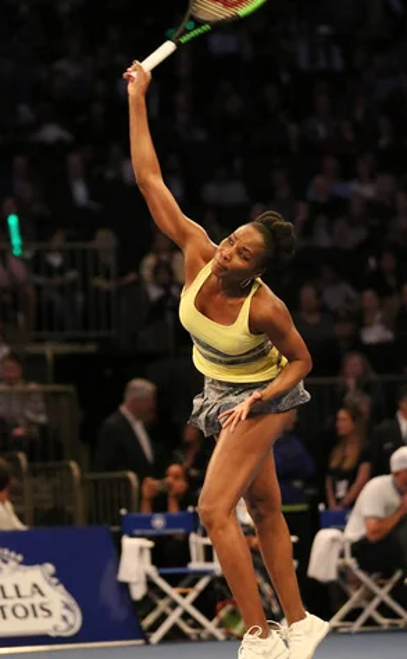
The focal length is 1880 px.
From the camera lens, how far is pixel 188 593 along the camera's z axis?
49.1 ft

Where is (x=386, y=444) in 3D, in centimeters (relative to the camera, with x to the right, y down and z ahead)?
(154, 97, 1584)

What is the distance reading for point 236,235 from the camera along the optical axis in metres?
8.86

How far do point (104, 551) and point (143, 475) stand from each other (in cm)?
184

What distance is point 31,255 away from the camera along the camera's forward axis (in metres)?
19.7

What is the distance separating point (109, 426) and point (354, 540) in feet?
8.68

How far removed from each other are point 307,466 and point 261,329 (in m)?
7.07

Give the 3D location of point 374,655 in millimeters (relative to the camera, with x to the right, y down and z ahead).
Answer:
(1180, 2254, 13022)

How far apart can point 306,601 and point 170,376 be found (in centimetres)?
377

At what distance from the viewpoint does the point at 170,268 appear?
64.7 feet

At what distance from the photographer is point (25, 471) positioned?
16.3m

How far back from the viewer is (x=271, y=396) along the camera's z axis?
29.5 ft

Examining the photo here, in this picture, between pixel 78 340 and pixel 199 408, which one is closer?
pixel 199 408

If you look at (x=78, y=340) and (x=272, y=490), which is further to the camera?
(x=78, y=340)

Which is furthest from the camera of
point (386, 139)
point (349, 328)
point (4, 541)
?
point (386, 139)

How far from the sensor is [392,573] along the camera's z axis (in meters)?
15.0

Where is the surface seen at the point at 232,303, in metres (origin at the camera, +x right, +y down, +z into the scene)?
(0.14, -0.13, 9.02)

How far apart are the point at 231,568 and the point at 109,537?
5679 millimetres

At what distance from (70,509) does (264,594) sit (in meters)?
2.58

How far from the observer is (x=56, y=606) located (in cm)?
1437

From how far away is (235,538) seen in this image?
9060 mm

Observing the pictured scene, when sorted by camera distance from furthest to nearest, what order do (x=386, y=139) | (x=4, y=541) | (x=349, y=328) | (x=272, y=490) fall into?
(x=386, y=139), (x=349, y=328), (x=4, y=541), (x=272, y=490)

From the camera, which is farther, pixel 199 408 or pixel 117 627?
pixel 117 627
